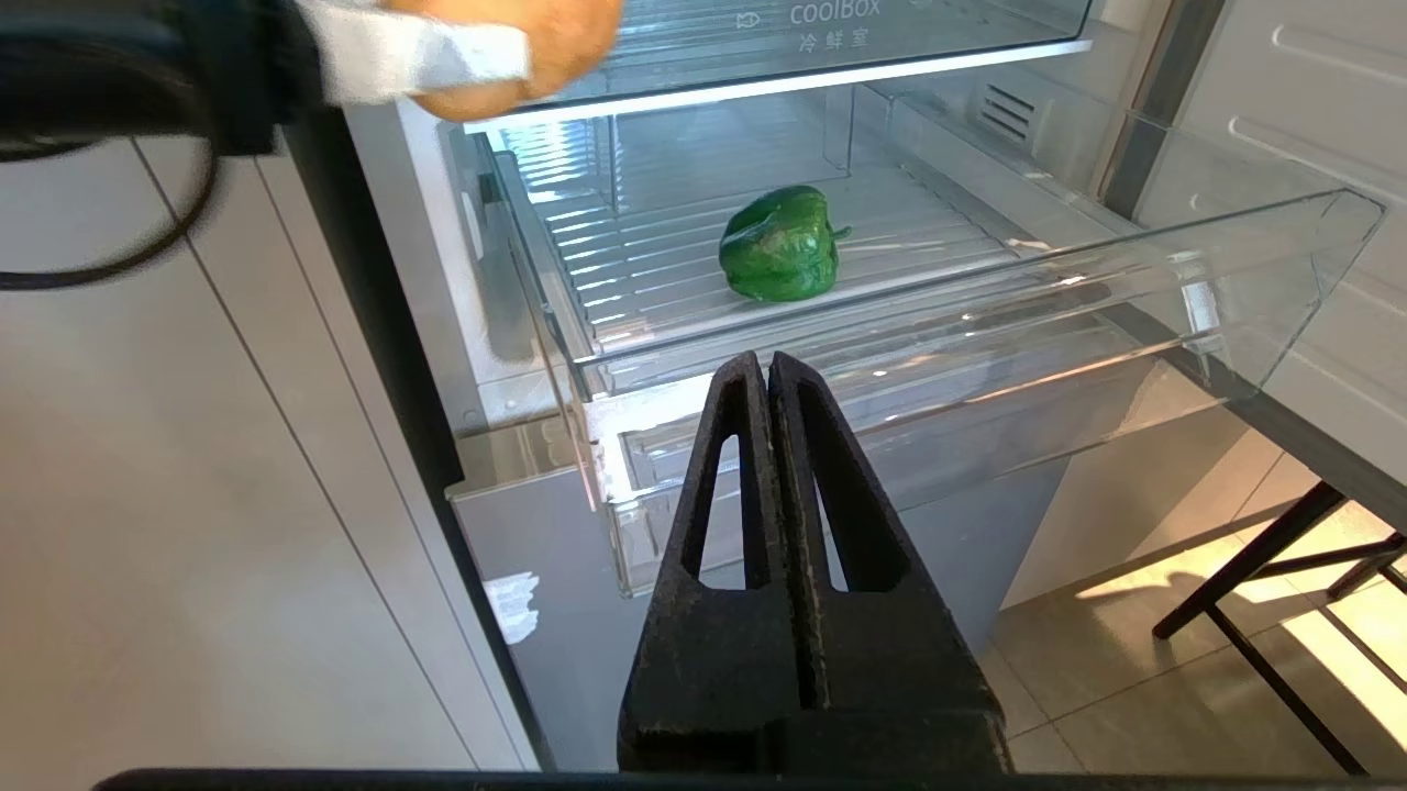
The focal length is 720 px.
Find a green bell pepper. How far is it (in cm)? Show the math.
Position in the image: (778, 243)
Endpoints: (725, 274), (831, 227)
Apparent span = √((831 − 725)² + (274 − 227)²) = 116 px
Physical span ≈ 8.3 cm
Distance from the camera = focal length × physical span ÷ apparent span = 720 × 8.3 ÷ 116 = 51.5 cm
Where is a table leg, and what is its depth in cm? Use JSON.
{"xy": [1261, 555], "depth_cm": 105.6}
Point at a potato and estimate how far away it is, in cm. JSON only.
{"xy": [569, 42], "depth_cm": 25.2}
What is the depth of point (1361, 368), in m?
0.437
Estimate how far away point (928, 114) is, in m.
0.714
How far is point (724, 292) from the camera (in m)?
0.572
